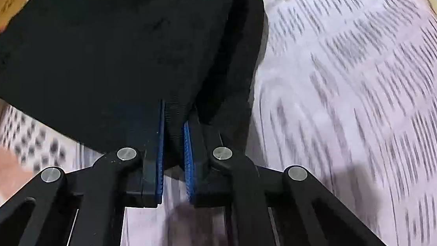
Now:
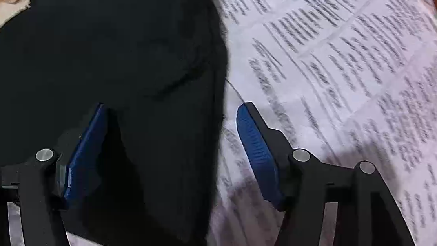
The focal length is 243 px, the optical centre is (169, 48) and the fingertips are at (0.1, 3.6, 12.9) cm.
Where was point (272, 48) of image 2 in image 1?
[328, 66]
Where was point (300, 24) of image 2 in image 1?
[351, 46]
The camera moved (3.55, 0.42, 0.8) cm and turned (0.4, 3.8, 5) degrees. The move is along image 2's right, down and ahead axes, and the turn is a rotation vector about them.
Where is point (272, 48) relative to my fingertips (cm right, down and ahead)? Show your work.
Match in image 1: (328, 66)
Lens distortion: too large to triangulate
Depth by eye ≈ 13.2 cm
Right of the camera ≈ 6.0 cm
Down from the camera ≈ 0.0 cm
From the fingertips = (right, down, depth) - fingertips = (6.0, 0.0, 13.2) - (0.1, 3.6, 12.9) = (5.9, -3.6, 0.3) cm
Between the fingers? no
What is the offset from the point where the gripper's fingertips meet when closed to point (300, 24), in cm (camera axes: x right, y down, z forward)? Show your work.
Match in image 1: (351, 46)
Lens distortion: too large to triangulate
Depth by eye ≈ 13.3 cm
Right of the camera ≈ 8.0 cm
Down from the camera ≈ -1.5 cm
From the fingertips = (right, down, depth) - fingertips = (8.0, -1.5, 13.3) - (0.1, 3.6, 12.9) = (7.9, -5.1, 0.4) cm
Between the fingers? no
